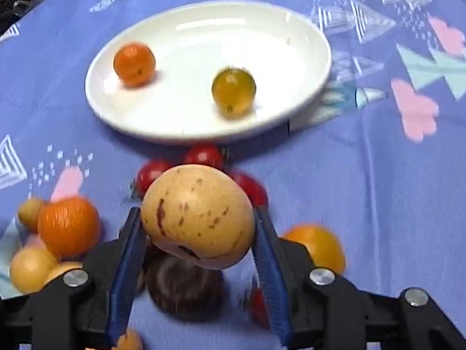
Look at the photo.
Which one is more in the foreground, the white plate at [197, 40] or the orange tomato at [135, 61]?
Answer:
orange tomato
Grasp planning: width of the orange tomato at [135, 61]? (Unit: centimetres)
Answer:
4.2
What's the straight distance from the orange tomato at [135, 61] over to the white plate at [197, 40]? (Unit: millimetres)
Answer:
105
